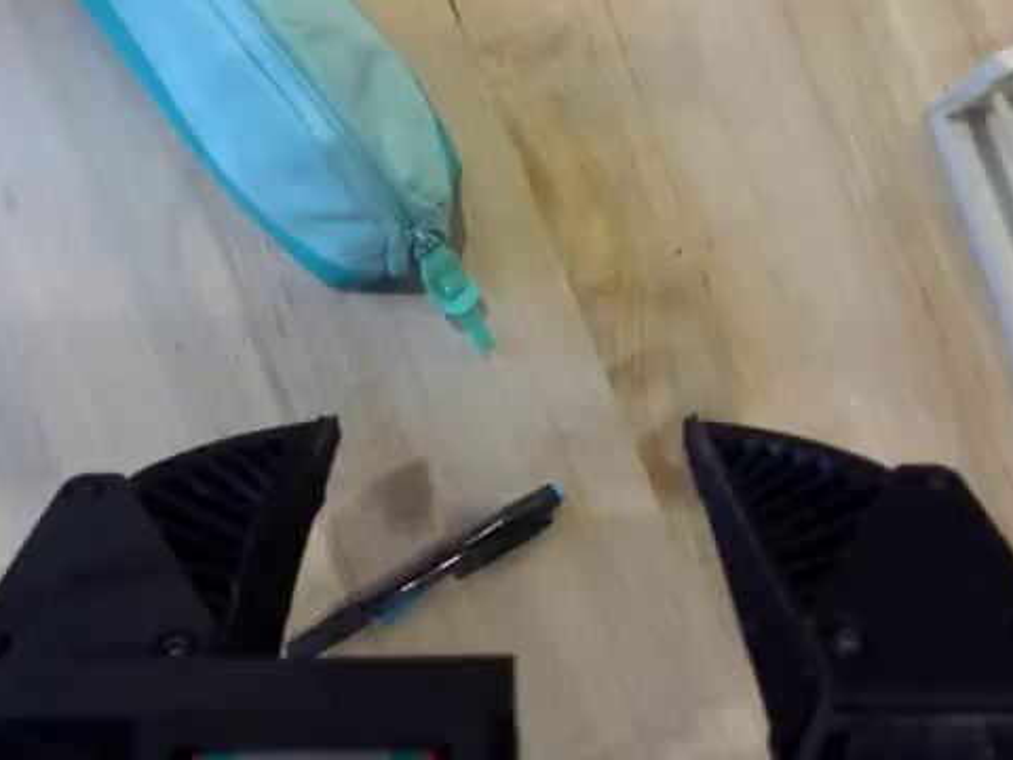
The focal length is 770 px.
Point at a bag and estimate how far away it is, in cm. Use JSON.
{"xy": [281, 85], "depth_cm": 24.8}
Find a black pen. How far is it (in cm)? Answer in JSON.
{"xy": [465, 552], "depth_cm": 32.1}
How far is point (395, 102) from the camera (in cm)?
28.3
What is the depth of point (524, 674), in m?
0.33
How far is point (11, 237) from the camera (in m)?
0.33
